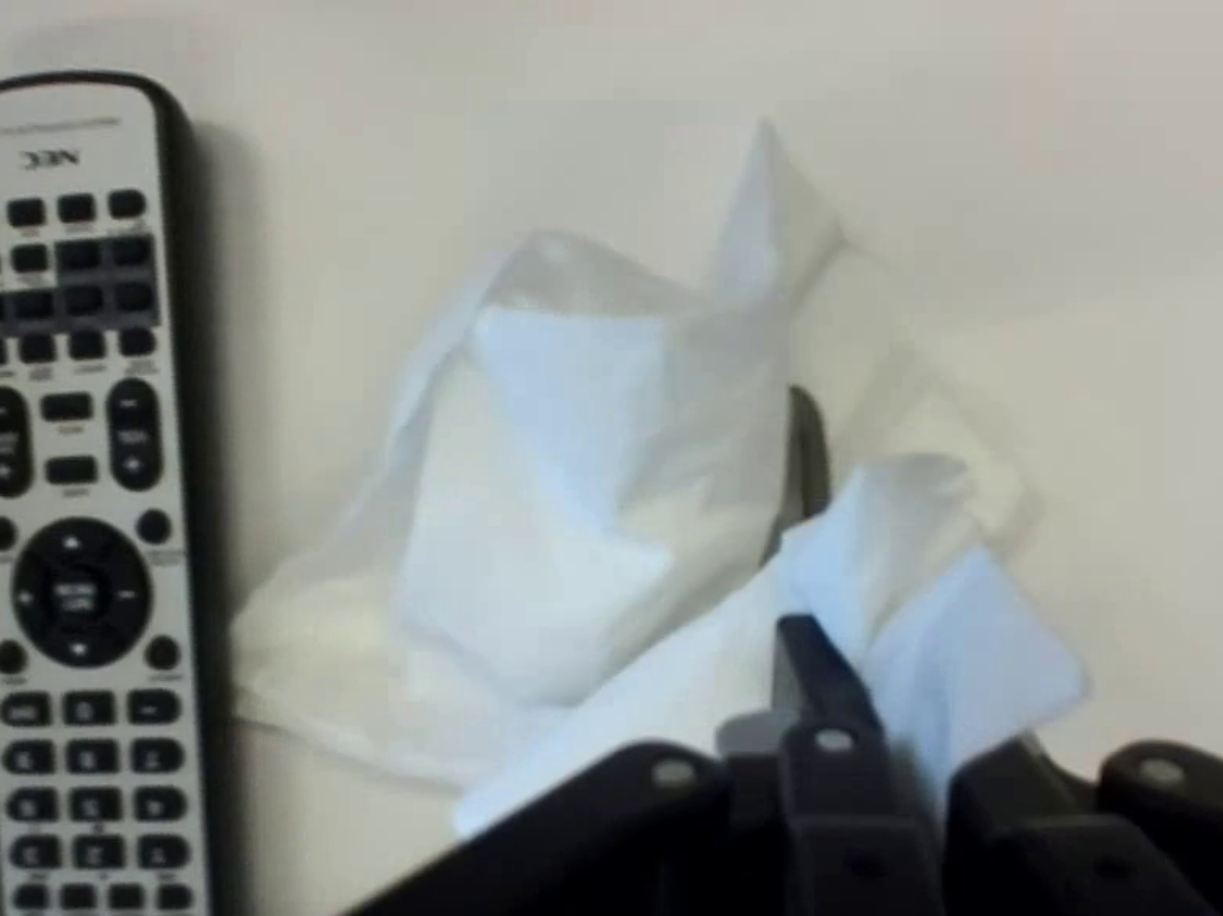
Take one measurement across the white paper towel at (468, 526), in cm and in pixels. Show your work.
Actual size ≈ 15.0 cm
Opposite edges: (234, 638), (902, 321)
Size in the image = √((902 - 234)² + (638 - 321)²) = 739 px
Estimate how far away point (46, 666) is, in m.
0.231
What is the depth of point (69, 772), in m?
0.232
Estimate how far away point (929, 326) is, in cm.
22.2
